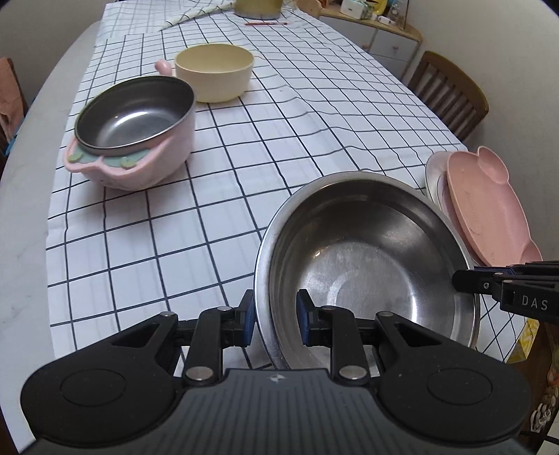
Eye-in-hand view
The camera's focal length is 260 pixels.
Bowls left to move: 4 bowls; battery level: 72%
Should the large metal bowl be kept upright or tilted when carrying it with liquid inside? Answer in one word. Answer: Upright
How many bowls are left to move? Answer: There are 4 bowls left to move.
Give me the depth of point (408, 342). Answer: 0.079 m
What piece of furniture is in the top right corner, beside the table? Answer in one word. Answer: Chair
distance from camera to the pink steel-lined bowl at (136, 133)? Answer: 0.235 m
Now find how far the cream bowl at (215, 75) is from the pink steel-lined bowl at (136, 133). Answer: 0.118 m
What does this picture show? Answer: A black gripper is over a table with a white and dark checked cloth, with a large metal bowl in front of it and several smaller bowls and pink dishes around.
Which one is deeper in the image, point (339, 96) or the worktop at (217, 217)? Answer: point (339, 96)
